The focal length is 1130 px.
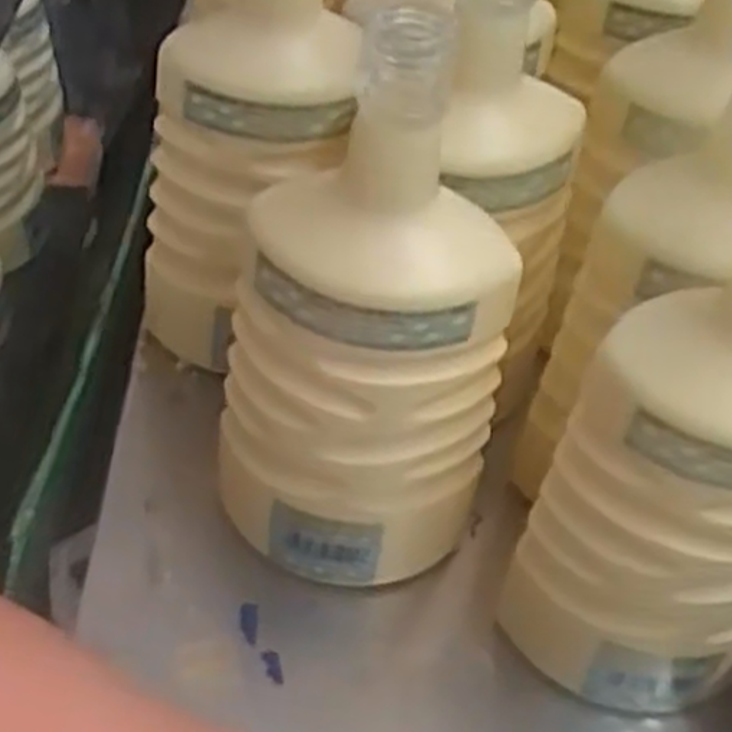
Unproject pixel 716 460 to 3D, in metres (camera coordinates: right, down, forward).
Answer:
(0.110, 0.029, 0.358)

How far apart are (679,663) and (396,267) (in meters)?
0.19

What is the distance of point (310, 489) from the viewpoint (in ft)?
1.48

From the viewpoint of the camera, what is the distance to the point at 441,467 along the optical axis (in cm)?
44.8

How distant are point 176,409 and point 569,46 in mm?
269

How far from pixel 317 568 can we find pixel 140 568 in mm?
77

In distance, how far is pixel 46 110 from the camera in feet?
3.17

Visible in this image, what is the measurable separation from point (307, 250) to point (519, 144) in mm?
109

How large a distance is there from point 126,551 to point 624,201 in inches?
10.19

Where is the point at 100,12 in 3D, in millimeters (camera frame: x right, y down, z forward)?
(-377, -500, 1561)

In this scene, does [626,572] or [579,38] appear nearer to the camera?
[626,572]

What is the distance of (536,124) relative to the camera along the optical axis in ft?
1.46

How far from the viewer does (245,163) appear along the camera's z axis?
0.46 meters

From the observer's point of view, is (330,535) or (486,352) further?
(330,535)

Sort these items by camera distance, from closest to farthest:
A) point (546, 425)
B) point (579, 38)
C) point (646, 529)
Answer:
point (646, 529) → point (546, 425) → point (579, 38)

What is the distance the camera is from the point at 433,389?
41.2 cm

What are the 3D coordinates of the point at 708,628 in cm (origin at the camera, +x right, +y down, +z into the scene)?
(12.6, 9.6, 42.5)

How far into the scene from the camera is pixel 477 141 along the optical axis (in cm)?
43.2

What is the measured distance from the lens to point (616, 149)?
1.638 ft

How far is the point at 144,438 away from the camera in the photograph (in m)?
0.54

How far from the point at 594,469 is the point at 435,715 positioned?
137 millimetres

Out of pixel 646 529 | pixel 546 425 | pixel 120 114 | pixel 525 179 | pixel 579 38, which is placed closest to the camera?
pixel 646 529

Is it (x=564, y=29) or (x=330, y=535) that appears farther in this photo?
(x=564, y=29)
